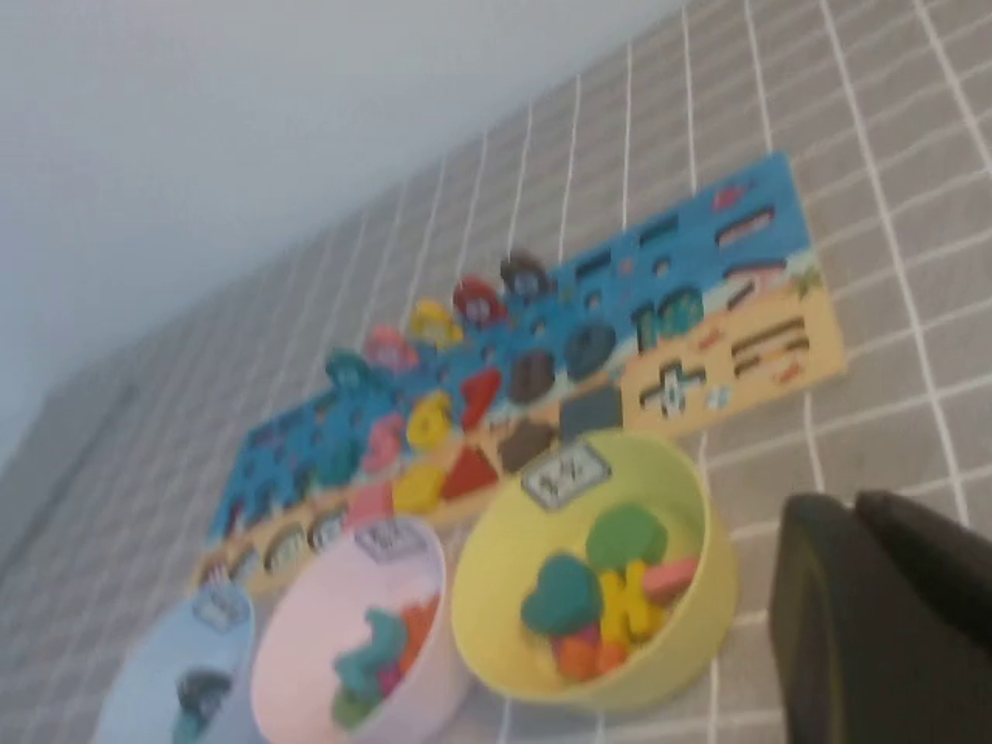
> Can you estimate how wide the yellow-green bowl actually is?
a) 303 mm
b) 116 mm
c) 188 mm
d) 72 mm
b
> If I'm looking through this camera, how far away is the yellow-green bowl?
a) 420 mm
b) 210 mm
a
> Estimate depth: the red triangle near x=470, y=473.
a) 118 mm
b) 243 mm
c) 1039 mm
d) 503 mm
d
